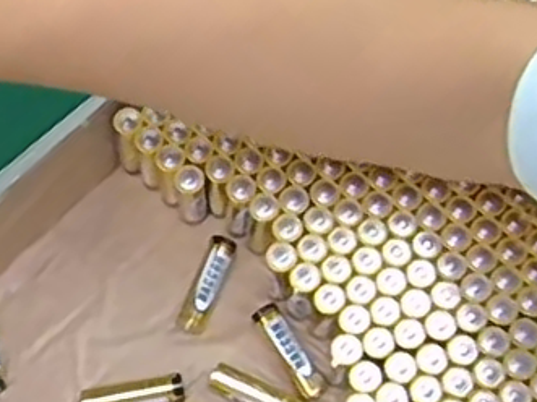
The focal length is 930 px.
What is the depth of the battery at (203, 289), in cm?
45.4
